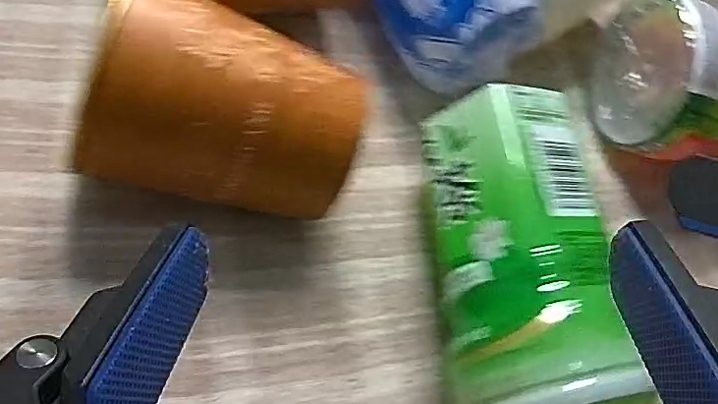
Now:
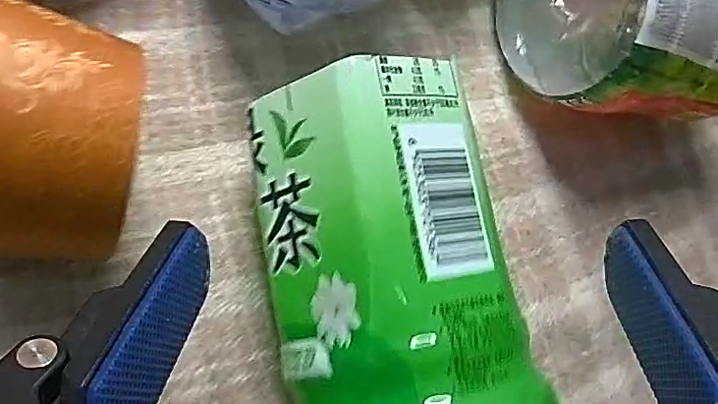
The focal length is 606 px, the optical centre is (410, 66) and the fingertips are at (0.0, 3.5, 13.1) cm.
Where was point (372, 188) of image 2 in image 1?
[515, 161]
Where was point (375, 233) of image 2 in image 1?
[517, 188]
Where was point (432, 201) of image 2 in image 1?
[553, 170]
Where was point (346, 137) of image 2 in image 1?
[499, 130]
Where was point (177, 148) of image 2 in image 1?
[364, 166]
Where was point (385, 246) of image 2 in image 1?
[523, 195]
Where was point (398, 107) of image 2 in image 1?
[529, 115]
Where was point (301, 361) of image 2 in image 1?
[465, 278]
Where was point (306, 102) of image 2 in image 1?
[469, 115]
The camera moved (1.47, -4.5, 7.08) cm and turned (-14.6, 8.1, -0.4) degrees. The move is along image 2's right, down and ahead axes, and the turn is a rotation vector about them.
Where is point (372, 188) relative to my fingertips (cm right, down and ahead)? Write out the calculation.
In image 1: (515, 161)
Lens distortion: small
Without the rotation = (515, 161) rotated by (14.6, -8.1, 0.4) degrees = (427, 6)
Parallax in y = 6 - 188 = -182 px
Pixels from centre = 6 - 66 = -60 px
Depth = (focal length * move down - pixels from centre * move ahead) / parallax = (606 * (-4.5) - (-60) * 7.08) / (-182) = (-2727 - (-424.8)) / (-182) = -2302.2 / (-182) = 12.6 cm
Right of the camera = (x - centre x) * depth / focal length = (372 - 410) * 12.6 / 606 = -0.8 cm
Down from the camera = (y - centre y) * depth / focal length = (188 - 66) * 12.6 / 606 = 2.5 cm
From the fingertips = (right, down, depth) - fingertips = (-0.8, 2.5, 12.6) - (0.0, 3.5, 13.1) = (-0.8, -1.0, -0.5) cm
Would the fingertips close on that exact spot? yes
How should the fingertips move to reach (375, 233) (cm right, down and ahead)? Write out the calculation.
In image 1: (517, 188)
Lens distortion: small
Without the rotation = (517, 188) rotated by (14.6, -8.1, 0.4) degrees = (428, 31)
Parallax in y = 31 - 233 = -202 px
Pixels from centre = 31 - 66 = -35 px
Depth = (focal length * move down - pixels from centre * move ahead) / parallax = (606 * (-4.5) - (-35) * 7.08) / (-202) = (-2727 - (-247.8)) / (-202) = -2479.2 / (-202) = 12.3 cm
Right of the camera = (x - centre x) * depth / focal length = (375 - 410) * 12.3 / 606 = -0.7 cm
Down from the camera = (y - centre y) * depth / focal length = (233 - 66) * 12.3 / 606 = 3.4 cm
From the fingertips = (right, down, depth) - fingertips = (-0.7, 3.4, 12.3) - (0.0, 3.5, 13.1) = (-0.7, -0.1, -0.8) cm
Would the fingertips close on that exact spot? yes
